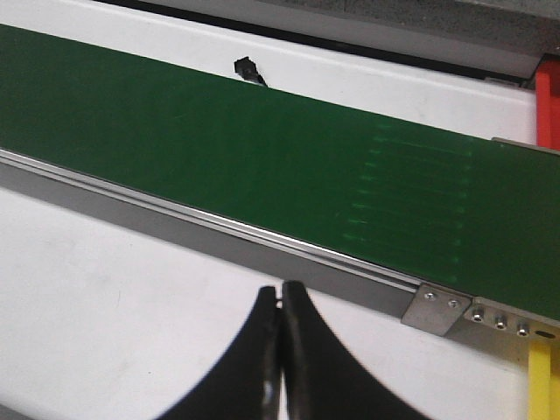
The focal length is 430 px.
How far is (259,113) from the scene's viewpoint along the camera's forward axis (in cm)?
38.6

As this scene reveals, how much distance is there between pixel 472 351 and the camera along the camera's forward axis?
33.1 centimetres

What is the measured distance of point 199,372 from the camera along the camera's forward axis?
0.322 m

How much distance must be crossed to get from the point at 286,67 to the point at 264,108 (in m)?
0.168

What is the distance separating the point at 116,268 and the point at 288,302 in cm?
31.0

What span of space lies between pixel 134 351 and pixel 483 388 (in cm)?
26.0

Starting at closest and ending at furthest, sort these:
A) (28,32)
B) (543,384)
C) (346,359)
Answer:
(346,359) → (543,384) → (28,32)

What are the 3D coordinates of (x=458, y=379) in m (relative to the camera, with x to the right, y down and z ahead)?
(0.133, 0.132, 0.319)

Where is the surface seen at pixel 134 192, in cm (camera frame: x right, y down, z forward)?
(-11.2, -0.5, 33.7)

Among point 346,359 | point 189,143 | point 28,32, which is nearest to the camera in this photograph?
point 346,359

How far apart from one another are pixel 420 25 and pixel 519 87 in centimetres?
14.2

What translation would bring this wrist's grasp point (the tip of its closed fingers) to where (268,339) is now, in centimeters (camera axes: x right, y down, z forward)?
(-0.5, -0.5, -3.2)

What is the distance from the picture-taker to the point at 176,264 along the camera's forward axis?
376mm

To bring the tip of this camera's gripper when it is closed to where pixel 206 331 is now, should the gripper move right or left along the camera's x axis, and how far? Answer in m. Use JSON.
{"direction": "left", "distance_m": 0.059}

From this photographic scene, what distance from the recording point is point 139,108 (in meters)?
0.391

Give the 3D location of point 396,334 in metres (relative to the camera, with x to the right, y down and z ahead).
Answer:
(0.094, 0.106, 0.340)

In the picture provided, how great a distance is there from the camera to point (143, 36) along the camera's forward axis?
574 mm

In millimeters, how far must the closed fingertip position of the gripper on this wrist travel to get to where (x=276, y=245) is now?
205

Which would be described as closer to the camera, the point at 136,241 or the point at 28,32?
the point at 136,241

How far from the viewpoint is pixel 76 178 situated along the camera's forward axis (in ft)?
1.148

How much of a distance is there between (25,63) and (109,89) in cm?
10.0

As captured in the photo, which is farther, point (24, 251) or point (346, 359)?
point (24, 251)

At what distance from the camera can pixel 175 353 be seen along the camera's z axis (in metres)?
0.331

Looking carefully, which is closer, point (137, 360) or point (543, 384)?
point (543, 384)

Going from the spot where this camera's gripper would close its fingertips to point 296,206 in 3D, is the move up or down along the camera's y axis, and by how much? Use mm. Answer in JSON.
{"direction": "up", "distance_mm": 27}

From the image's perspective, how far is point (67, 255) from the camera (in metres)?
0.381

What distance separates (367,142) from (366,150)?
0.034ft
